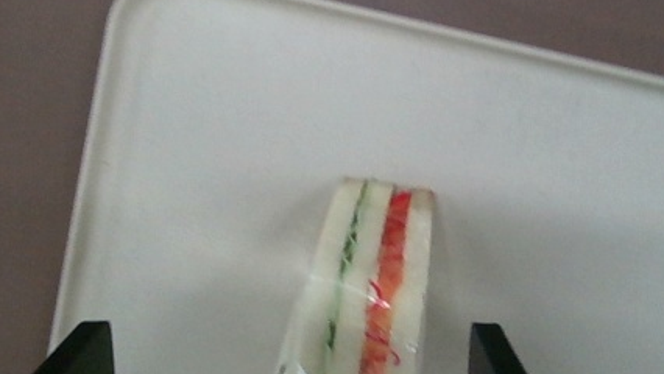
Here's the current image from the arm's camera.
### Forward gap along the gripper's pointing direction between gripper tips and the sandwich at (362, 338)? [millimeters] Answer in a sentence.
Along the gripper's pointing direction, the sandwich at (362, 338) lies ahead of the fingertips by 66 millimeters.

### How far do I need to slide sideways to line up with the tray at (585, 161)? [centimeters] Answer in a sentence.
The side-to-side move that centers the gripper on the tray at (585, 161) is 13.2 centimeters right.

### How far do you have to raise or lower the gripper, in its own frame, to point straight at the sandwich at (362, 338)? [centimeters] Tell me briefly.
Go 3.7 centimeters down.

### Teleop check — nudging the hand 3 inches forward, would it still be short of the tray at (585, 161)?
yes

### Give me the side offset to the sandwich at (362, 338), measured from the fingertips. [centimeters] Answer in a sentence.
The lateral shift required before the jaws line up with the sandwich at (362, 338) is 2.1 centimeters right.

